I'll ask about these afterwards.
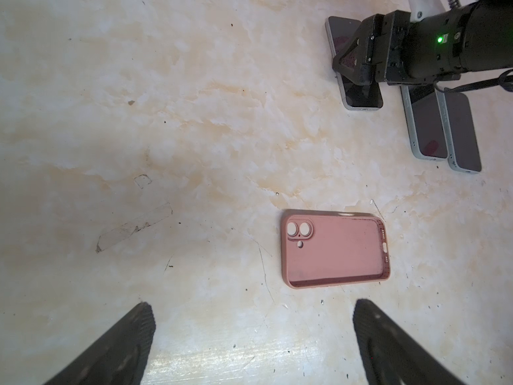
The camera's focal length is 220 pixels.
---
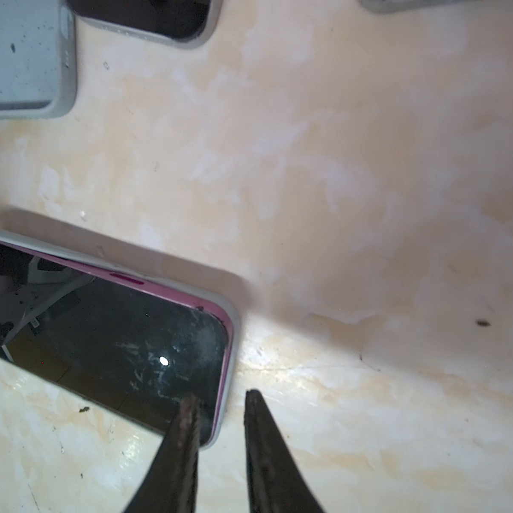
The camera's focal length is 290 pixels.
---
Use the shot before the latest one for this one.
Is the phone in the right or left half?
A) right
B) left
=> A)
